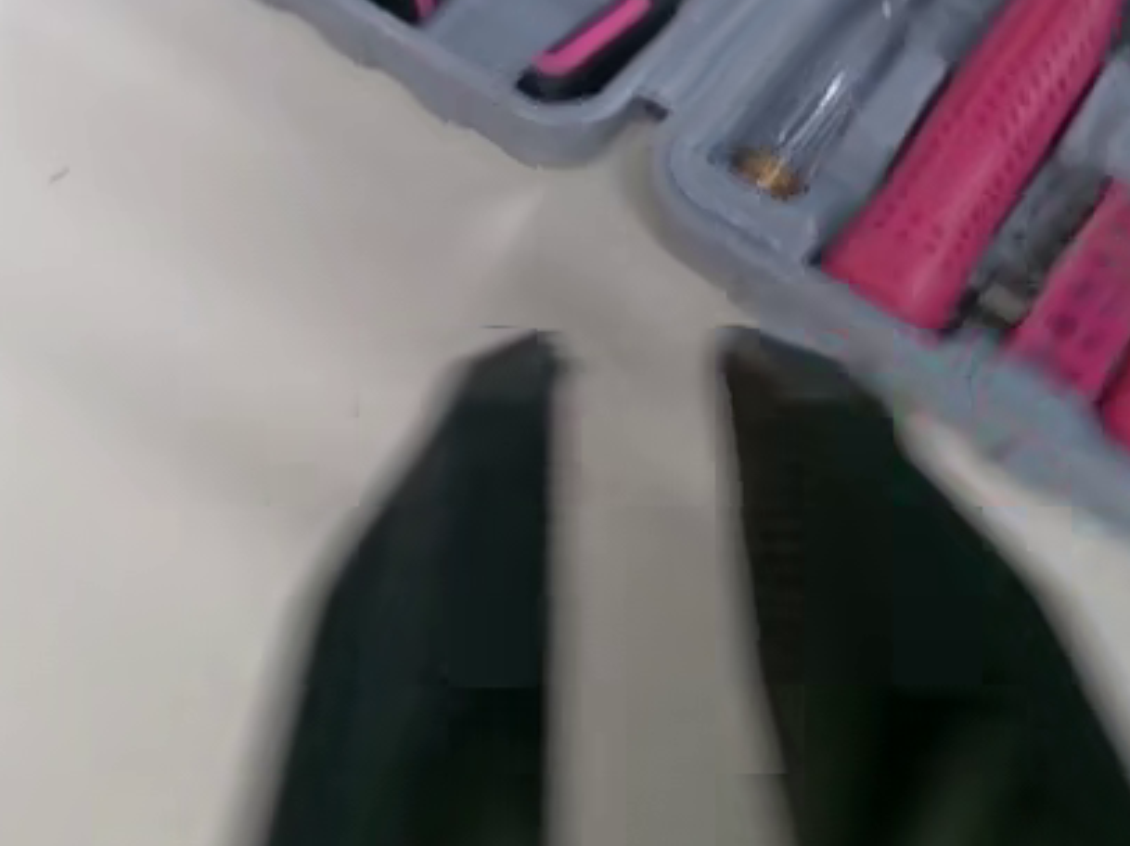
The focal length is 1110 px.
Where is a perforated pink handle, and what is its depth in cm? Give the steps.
Pixel: (911, 249)
Edges: (944, 96), (1043, 160)
Size in the image = sqrt((1043 - 944)^2 + (160 - 96)^2) = 118 px
Physical size ≈ 2.2 cm
Depth = focal length * physical size / size in the image = 1110 * 2.2 / 118 = 20.7 cm
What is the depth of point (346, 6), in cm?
20.8
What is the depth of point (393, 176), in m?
0.208
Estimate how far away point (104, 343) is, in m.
0.190
